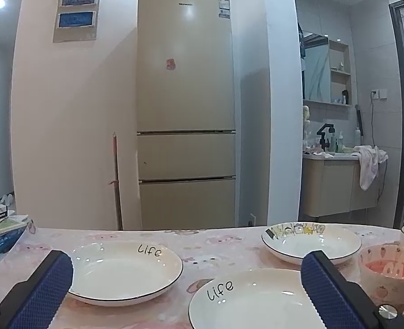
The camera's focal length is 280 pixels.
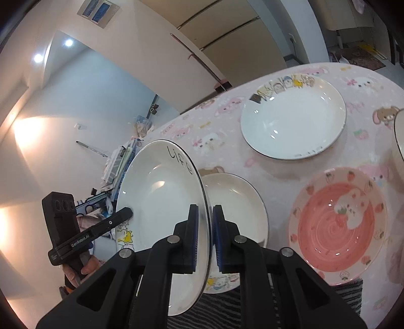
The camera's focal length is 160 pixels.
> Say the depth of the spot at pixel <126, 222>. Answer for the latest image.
Depth: 0.2 m.
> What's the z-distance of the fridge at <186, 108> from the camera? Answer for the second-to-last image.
Close to 1.4 m.
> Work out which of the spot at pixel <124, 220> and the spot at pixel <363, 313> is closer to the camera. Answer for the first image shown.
I'd say the spot at pixel <363, 313>.
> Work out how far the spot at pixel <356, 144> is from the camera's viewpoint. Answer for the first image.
That's 2.2 m.
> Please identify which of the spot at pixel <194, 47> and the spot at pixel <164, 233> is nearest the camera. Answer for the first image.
Pretty sure it's the spot at pixel <164, 233>.
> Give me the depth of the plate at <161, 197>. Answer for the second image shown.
Estimated at 0.2 m.
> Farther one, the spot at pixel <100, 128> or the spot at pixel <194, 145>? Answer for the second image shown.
The spot at pixel <100, 128> is the more distant one.
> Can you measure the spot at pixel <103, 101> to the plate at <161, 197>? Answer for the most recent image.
Around 3.1 m, point to point.
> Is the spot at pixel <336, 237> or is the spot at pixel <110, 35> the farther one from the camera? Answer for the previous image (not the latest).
It would be the spot at pixel <110, 35>.
